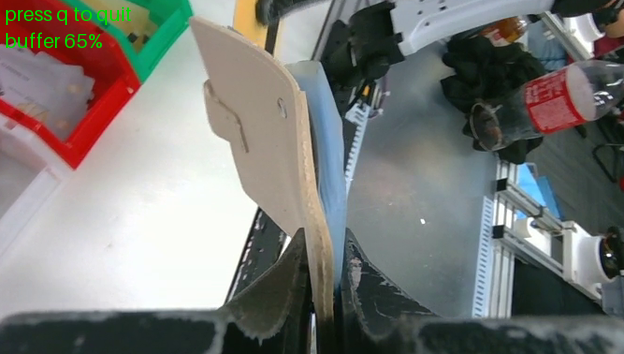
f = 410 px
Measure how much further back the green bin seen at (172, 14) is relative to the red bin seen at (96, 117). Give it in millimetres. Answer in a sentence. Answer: The difference in camera distance, the green bin seen at (172, 14) minus the red bin seen at (96, 117), is 72 millimetres.
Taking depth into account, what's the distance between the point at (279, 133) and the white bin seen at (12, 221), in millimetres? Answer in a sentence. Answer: The vector from the point at (279, 133) to the white bin seen at (12, 221) has a length of 342 millimetres.
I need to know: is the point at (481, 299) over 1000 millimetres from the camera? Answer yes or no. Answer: no
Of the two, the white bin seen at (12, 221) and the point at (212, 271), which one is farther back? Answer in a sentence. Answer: Between the white bin seen at (12, 221) and the point at (212, 271), the object deeper in the scene is the point at (212, 271).
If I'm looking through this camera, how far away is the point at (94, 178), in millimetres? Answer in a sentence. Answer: The point at (94, 178) sits 442 millimetres from the camera.
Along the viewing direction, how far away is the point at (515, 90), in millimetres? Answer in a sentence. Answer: The distance from the camera to the point at (515, 90) is 783 millimetres.
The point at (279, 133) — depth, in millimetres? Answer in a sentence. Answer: As far as I can tell, the point at (279, 133) is 141 millimetres from the camera.
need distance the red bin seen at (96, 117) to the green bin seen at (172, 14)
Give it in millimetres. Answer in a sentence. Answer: The actual distance between the red bin seen at (96, 117) and the green bin seen at (172, 14) is close to 159 millimetres.
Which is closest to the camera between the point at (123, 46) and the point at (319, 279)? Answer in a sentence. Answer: Depth-wise, of the point at (123, 46) and the point at (319, 279), the nearer is the point at (319, 279).
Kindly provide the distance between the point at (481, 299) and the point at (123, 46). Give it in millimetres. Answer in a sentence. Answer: The vector from the point at (481, 299) to the point at (123, 46) has a length of 723 millimetres.
